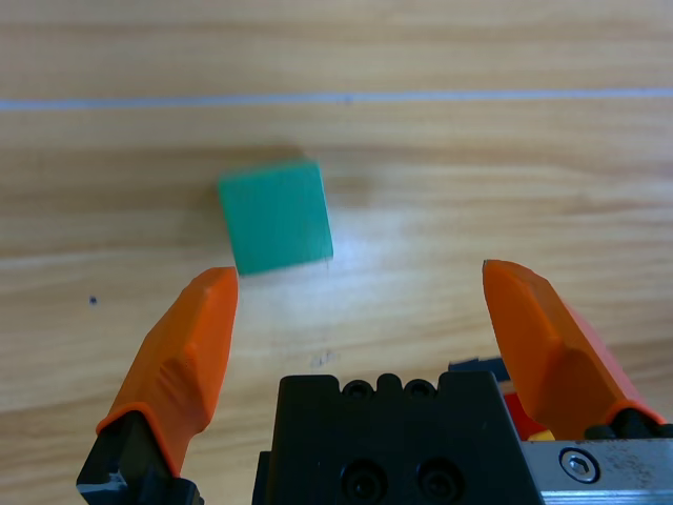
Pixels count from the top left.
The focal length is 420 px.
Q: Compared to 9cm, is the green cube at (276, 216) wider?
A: No
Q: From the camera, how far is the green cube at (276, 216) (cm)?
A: Approximately 16.4cm
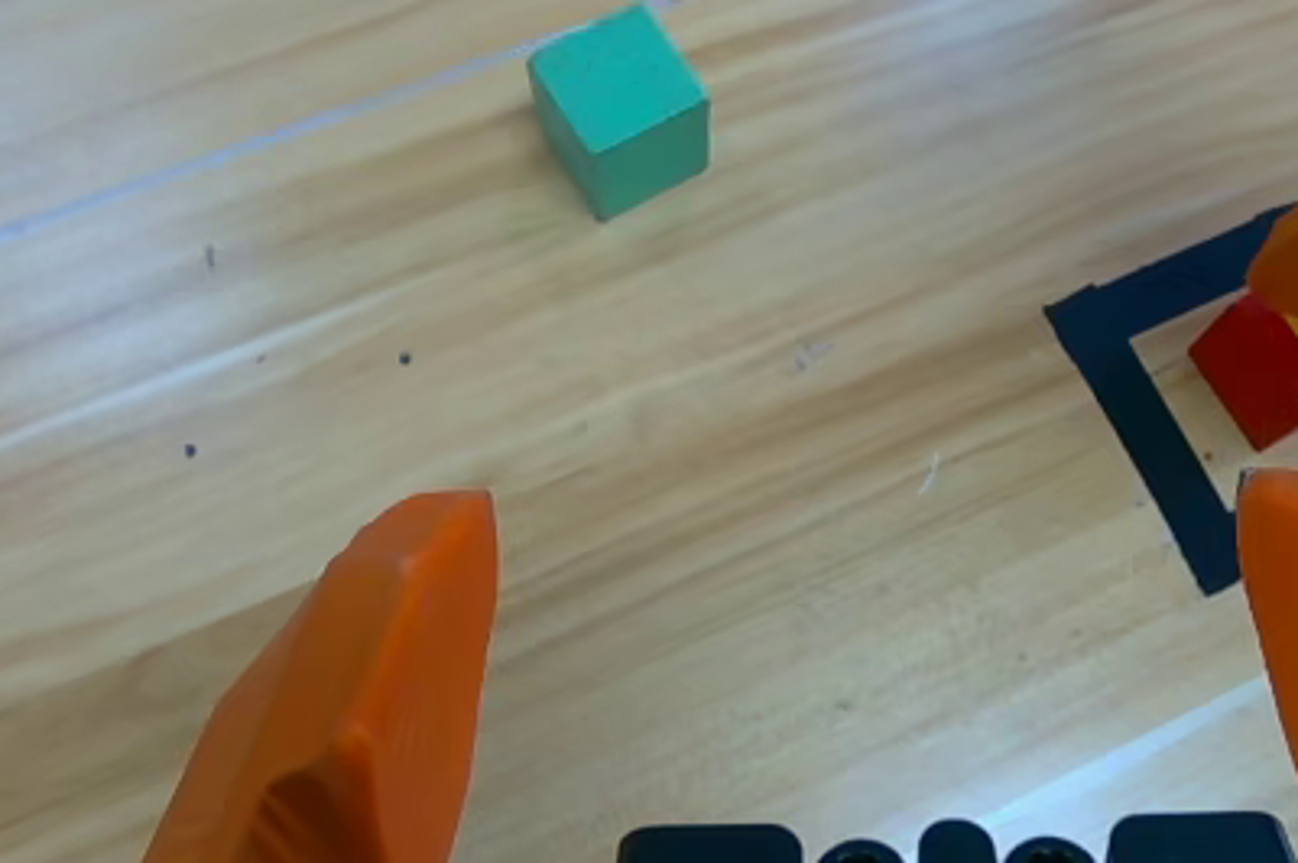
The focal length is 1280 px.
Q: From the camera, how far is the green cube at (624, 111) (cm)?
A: Approximately 37.5cm
